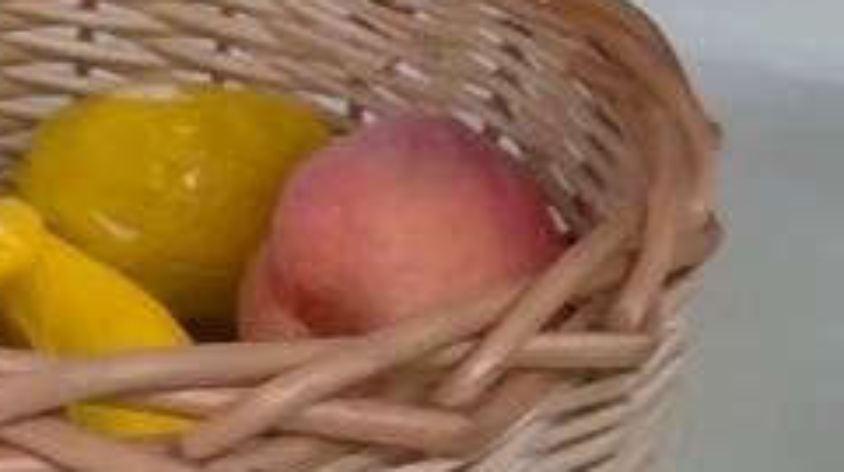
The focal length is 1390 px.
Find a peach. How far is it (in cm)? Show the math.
Position in the image: (404, 229)
Opposite edges: (252, 257), (537, 184)
Apparent span = √((537 − 252)² + (257 − 184)²) = 294 px
True span ≈ 5.5 cm
Distance = focal length × true span / apparent span = 1390 × 5.5 / 294 = 26.0 cm
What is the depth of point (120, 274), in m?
0.28
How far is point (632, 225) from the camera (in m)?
0.19
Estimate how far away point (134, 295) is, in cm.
27.7
